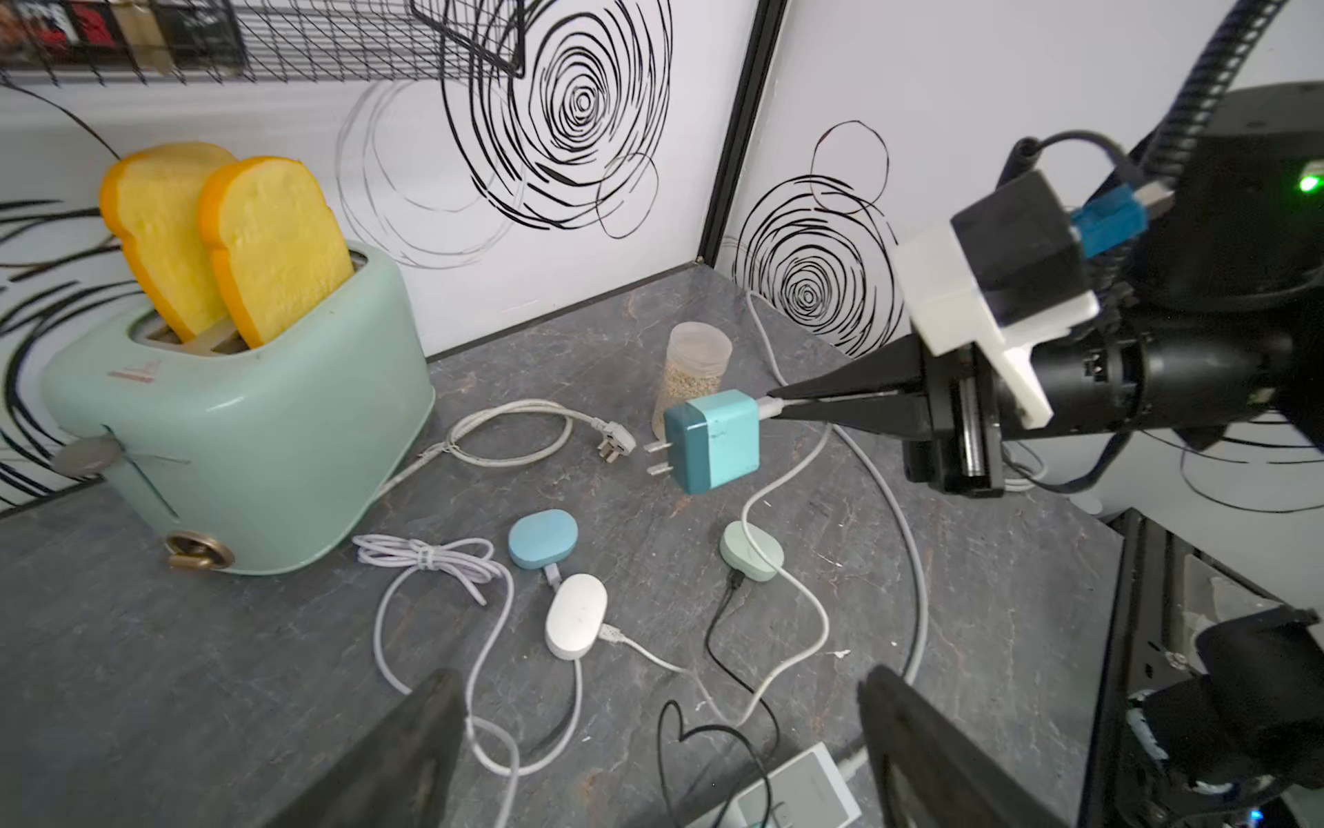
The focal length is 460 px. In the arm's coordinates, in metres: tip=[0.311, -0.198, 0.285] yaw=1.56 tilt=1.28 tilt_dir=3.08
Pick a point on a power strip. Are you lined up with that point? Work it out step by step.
Power strip: at (811, 795)
Going straight down, the gripper lands: below the image
Gap right in the image ≈ 0.149 m
Gap up in the image ≈ 0.026 m
Image right, in the arm's axes = (cos(yaw), sin(yaw)) = (cos(1.56), sin(1.56)) = (0.011, 1.000)
Image up, in the arm's axes = (-sin(yaw), cos(yaw)) = (-1.000, 0.011)
Move = gap right * image right + gap up * image up = 0.149 * (0.011, 1.000) + 0.026 * (-1.000, 0.011) = (-0.024, 0.149) m
Target = tip + move = (0.311, -0.198) + (-0.024, 0.149) = (0.287, -0.049) m
Length of the move = sqrt((-0.024)^2 + 0.149^2) = 0.151 m
Lined up (within 0.02 m)? 0.151 >= 0.02, so no
